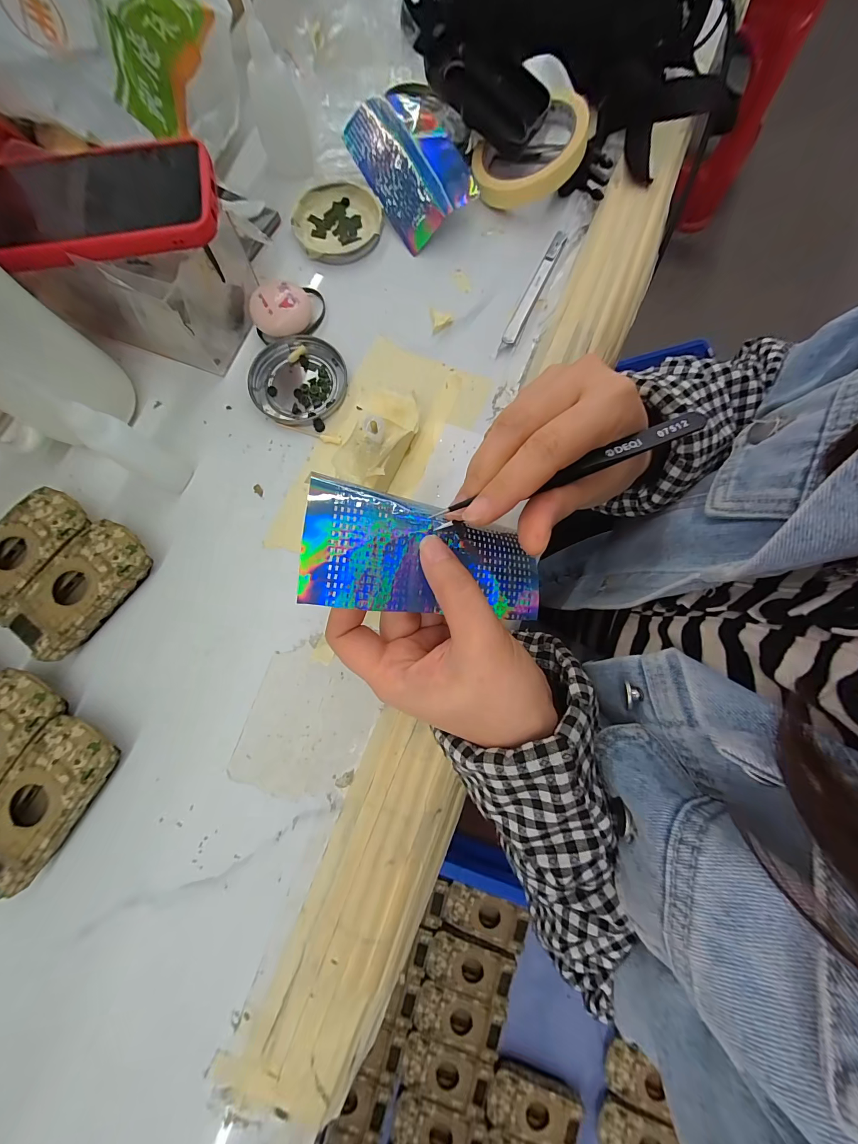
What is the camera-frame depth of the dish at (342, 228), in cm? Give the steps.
Edges: (291, 221), (383, 221)
Physical size across the line of sight ≈ 8.5 cm
Apparent size = 383 - 291 = 92 px
Focal length ≈ 360 px
Distance = focal length · physical size / apparent size = 360 · 8.5 / 92 = 33.3 cm
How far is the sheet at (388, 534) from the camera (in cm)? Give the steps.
Edges: (300, 539), (537, 567)
Physical size across the line of sight ≈ 12.2 cm
Apparent size = √((537 - 300)² + (567 - 539)²) = 239 px
Distance = focal length · physical size / apparent size = 360 · 12.2 / 239 = 18.4 cm
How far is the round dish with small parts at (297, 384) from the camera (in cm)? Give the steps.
Edges: (247, 384), (347, 384)
Physical size across the line of sight ≈ 8.4 cm
Apparent size = 347 - 247 = 100 px
Distance = focal length · physical size / apparent size = 360 · 8.4 / 100 = 30.2 cm
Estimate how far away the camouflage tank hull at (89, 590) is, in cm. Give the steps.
Edges: (132, 533), (25, 646)
Physical size across the line of sight ≈ 11.2 cm
Apparent size = √((132 - 25)² + (646 - 533)²) = 156 px
Distance = focal length · physical size / apparent size = 360 · 11.2 / 156 = 25.8 cm
